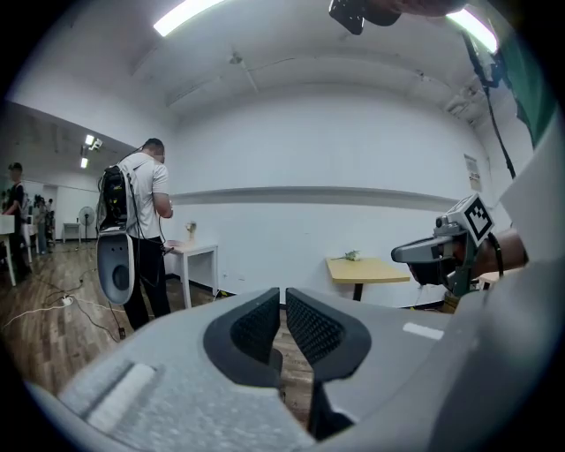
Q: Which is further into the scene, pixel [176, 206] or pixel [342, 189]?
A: Pixel [176, 206].
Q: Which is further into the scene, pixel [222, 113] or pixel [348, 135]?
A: Pixel [222, 113].
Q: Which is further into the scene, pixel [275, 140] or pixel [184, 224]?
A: Pixel [184, 224].
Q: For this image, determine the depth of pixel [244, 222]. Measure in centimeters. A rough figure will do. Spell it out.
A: One hundred seventy-two centimetres.
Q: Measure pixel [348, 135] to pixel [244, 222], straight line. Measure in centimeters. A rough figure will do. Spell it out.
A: One hundred seventy-one centimetres.
